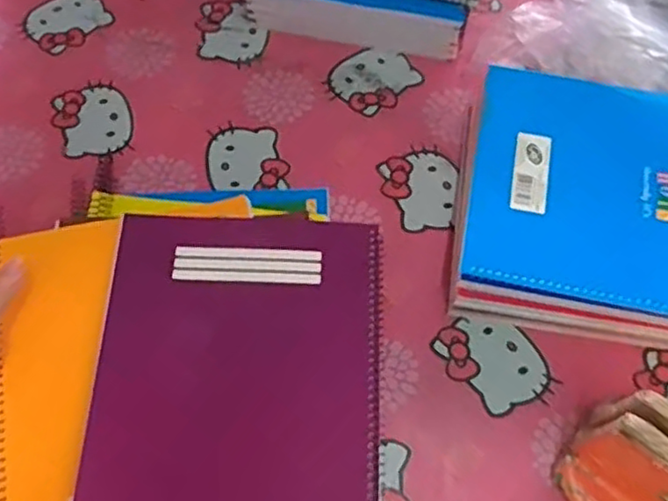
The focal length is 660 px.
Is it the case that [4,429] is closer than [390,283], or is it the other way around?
[4,429]

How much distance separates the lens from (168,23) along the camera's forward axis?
668 mm

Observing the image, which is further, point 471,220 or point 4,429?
point 471,220

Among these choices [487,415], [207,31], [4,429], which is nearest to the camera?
[4,429]

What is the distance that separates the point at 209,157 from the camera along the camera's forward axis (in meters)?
0.60

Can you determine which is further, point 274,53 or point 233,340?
point 274,53

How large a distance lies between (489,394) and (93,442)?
0.30m

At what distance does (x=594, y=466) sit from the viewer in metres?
0.48

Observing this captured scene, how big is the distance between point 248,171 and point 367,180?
0.11 metres

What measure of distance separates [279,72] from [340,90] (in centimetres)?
6.5

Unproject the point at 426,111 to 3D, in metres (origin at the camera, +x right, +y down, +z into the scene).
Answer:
(0.087, -0.133, 0.630)

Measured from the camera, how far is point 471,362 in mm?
533

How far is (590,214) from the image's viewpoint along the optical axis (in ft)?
1.72

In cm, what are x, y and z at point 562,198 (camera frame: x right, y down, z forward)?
(18.0, -4.1, 52.9)

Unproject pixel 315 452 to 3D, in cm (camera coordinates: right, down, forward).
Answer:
(-1.3, 13.6, 44.6)

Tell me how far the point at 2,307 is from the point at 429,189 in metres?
0.36

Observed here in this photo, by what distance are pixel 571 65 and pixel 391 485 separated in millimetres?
399

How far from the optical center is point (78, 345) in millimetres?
464

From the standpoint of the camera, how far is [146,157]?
0.60m

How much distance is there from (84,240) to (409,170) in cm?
28.9

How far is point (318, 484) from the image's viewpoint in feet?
1.44

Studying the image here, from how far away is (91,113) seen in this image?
62.2 centimetres

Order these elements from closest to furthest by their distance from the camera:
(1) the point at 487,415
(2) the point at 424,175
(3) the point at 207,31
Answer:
(1) the point at 487,415 → (2) the point at 424,175 → (3) the point at 207,31
